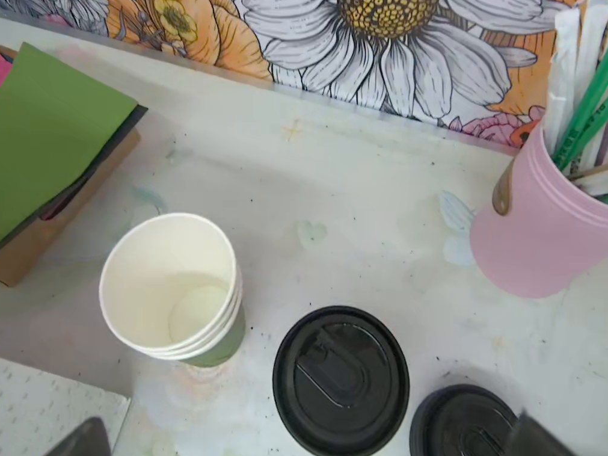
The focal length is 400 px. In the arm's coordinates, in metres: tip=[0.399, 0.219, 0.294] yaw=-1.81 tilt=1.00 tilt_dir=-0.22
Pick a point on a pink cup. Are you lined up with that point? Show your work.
Pink cup: pixel (561, 230)
Spot straight below the gripper: (309, 454)
Gap right in the picture ~ 0.193 m
Gap up in the picture ~ 0.138 m
Picture right, in the arm's axes = (cos(yaw), sin(yaw)) = (cos(-1.81), sin(-1.81)) = (-0.237, -0.972)
Picture up, in the arm's axes = (-sin(yaw), cos(yaw)) = (0.972, -0.237)
Move = gap right * picture right + gap up * picture up = 0.193 * (-0.237, -0.972) + 0.138 * (0.972, -0.237) = (0.088, -0.220) m
Goal = tip + move = (0.399, 0.219) + (0.088, -0.220) = (0.487, -0.001) m
Distance to move = sqrt(0.088**2 + (-0.220)**2) = 0.237 m
Lined up (within 0.02 m)? 0.237 >= 0.02, so no
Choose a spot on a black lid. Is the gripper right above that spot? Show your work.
Black lid: pixel (340, 366)
Spot straight below the gripper: (309, 454)
Gap right in the picture ~ 0.020 m
Gap up in the picture ~ 0.045 m
Picture right, in the arm's axes = (cos(yaw), sin(yaw)) = (cos(-1.81), sin(-1.81)) = (-0.237, -0.972)
Picture up, in the arm's axes = (-sin(yaw), cos(yaw)) = (0.972, -0.237)
Move = gap right * picture right + gap up * picture up = 0.020 * (-0.237, -0.972) + 0.045 * (0.972, -0.237) = (0.039, -0.030) m
Goal = tip + move = (0.399, 0.219) + (0.039, -0.030) = (0.438, 0.189) m
Distance to move = sqrt(0.039**2 + (-0.030)**2) = 0.049 m
Lined up (within 0.02 m)? 0.049 >= 0.02, so no
